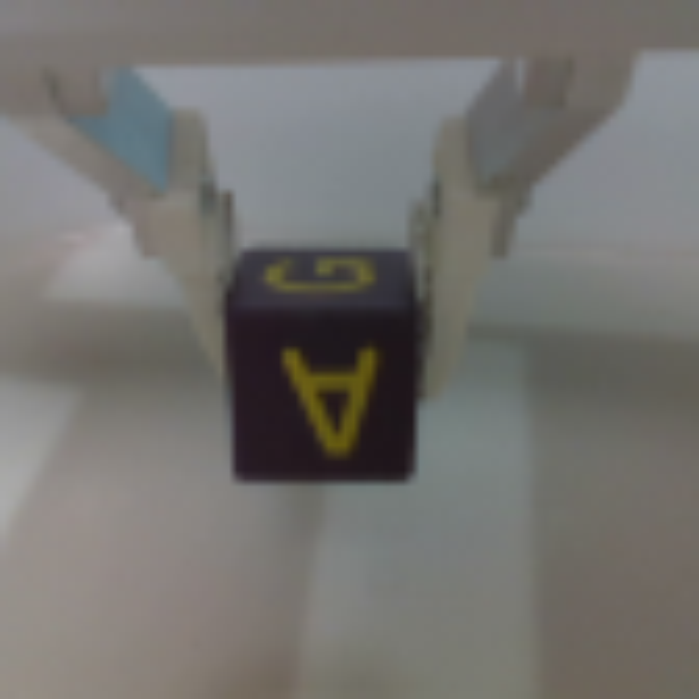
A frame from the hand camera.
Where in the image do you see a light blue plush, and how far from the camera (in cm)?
No light blue plush in view, so I can't say.

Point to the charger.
The camera can't see the charger from here.

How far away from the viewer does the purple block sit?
Around 16.7 centimetres

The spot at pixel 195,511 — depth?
Around 21.3 centimetres

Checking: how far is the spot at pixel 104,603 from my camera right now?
Around 19.3 centimetres

